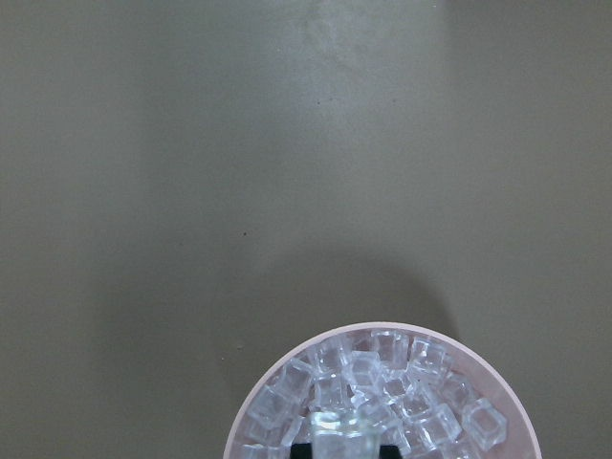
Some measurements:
Am I right that pixel column 67, row 97 is closer to the camera than pixel column 370, row 347, or not?
1. Yes 2. No
2
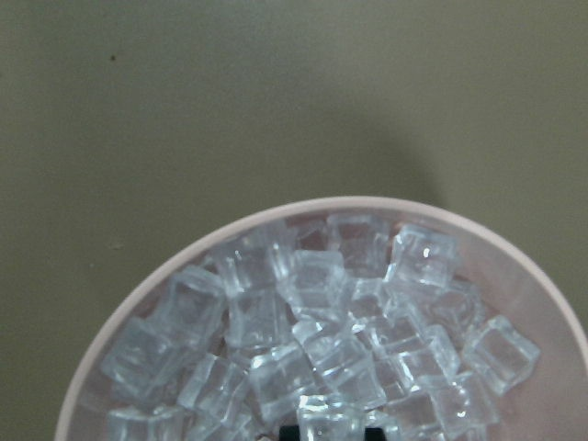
Am I right that pixel column 475, row 238 is closer to the camera than pixel column 330, row 18, or not?
1. Yes 2. No
1
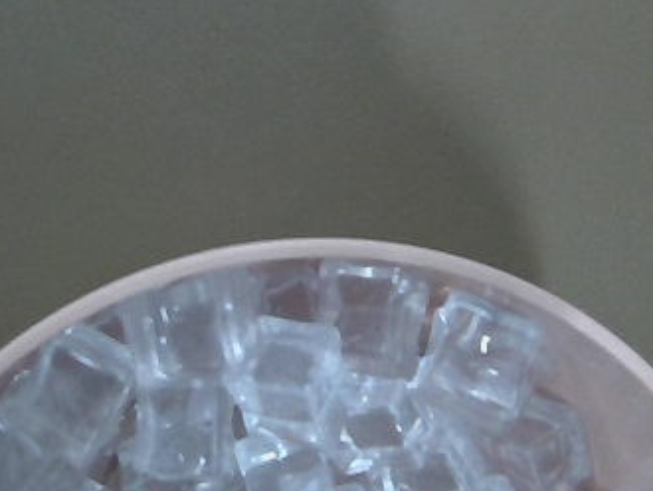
Am I right that pixel column 84, row 349 is closer to the camera than pixel column 175, row 210, or not?
1. No 2. Yes
2
